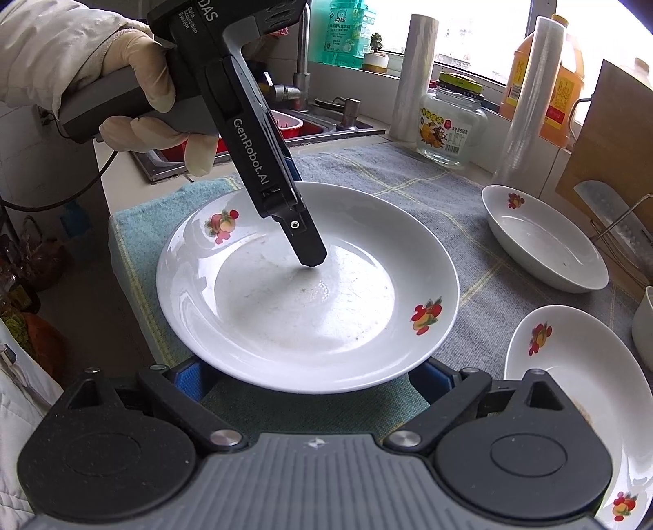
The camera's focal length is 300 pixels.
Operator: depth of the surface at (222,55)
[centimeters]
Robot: Roughly 11.6 cm from the viewpoint.
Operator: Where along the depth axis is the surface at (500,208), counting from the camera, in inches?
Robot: Maybe 12.5 in.
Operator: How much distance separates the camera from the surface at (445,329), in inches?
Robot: Approximately 4.9 in.
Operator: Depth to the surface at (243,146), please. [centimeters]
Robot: Its depth is about 13.5 cm.
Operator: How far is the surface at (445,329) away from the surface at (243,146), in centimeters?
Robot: Around 12.8 cm, point to point.
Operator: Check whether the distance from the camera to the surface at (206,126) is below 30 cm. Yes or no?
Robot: yes
